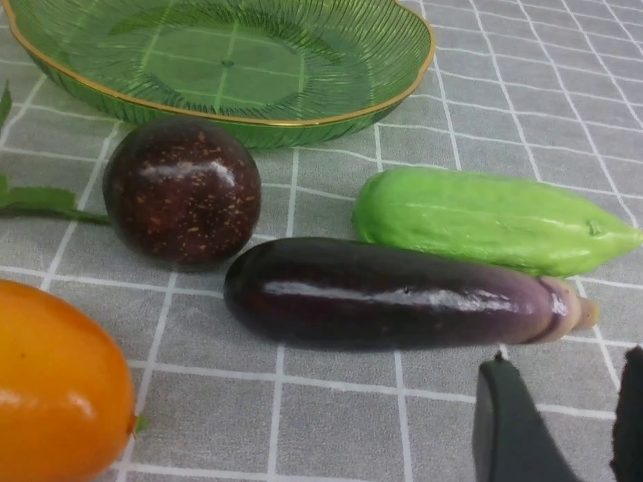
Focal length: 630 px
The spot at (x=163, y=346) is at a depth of 24.5cm.
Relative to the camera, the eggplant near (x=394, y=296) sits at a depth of 24.1cm.
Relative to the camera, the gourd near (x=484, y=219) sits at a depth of 27.2cm.
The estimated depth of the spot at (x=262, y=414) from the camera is 23.0cm.
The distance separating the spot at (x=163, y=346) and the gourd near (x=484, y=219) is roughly 14.4cm.
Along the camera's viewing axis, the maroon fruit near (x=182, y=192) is 23.8cm out.
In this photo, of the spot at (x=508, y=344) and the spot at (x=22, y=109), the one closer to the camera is the spot at (x=508, y=344).
